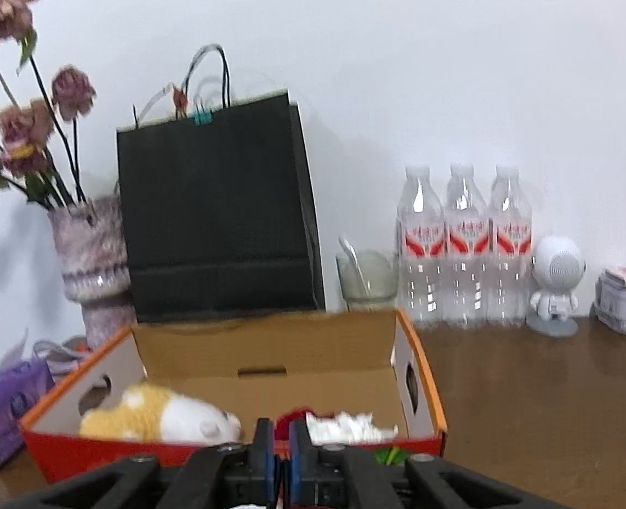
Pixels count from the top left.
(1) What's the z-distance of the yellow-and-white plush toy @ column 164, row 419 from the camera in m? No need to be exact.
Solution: about 0.31 m
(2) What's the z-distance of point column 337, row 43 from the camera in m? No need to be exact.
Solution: about 0.55 m
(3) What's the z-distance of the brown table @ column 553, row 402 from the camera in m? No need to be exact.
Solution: about 0.35 m
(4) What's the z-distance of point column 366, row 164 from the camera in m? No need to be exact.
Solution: about 0.58 m
